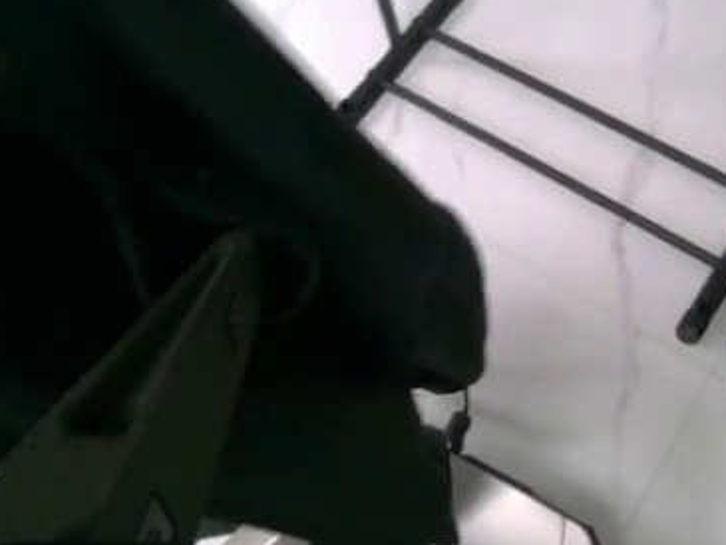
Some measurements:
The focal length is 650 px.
Query: quick check: the spot at (561, 526) or the spot at (482, 181) closer to cam? Reply in plain English.
Result: The spot at (561, 526) is closer.
Query: From this vantage point, how far off is the spot at (603, 325)? Reply in plain English.
Result: I'd say 100.2 cm.
Query: Quick one: depth of the spot at (713, 160)? Reply in plain English.
Result: Around 103.8 cm.
Query: Estimate the real-world distance between the spot at (713, 160) and the spot at (482, 181). Reply in plain English.
Result: I'd say 40.4 cm.
Query: What is the distance between the camera and the spot at (382, 84)? Reply in plain English.
Result: 123.2 cm, roughly.
Query: The spot at (597, 138) closer than 50 cm to the lens?
Result: No.
Query: Range to the spot at (681, 52)? Reply in plain English.
Result: It's about 111.6 cm away.
